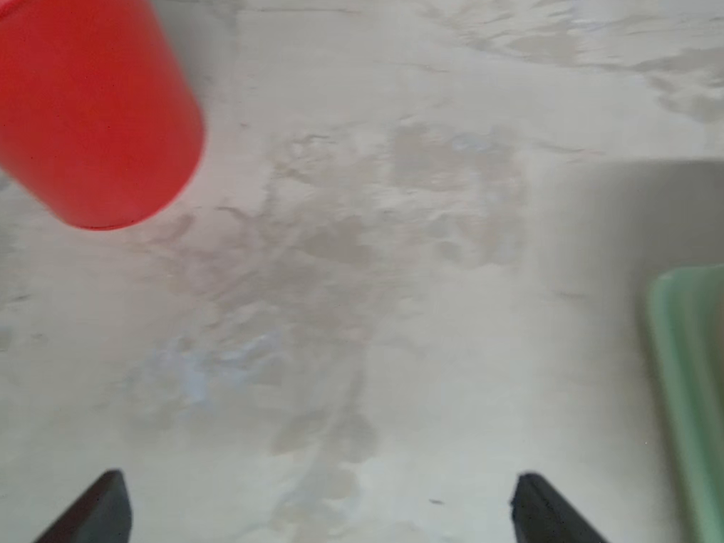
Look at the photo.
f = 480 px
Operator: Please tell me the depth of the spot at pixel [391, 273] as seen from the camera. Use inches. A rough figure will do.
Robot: ~10 in
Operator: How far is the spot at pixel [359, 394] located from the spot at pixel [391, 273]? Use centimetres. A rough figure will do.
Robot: ~6 cm
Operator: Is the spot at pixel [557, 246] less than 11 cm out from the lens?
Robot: no
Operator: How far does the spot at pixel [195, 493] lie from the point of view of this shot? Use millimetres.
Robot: ~212 mm
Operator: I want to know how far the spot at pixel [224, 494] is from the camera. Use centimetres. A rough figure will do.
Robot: ~21 cm
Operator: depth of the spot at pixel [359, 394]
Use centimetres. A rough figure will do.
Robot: ~23 cm
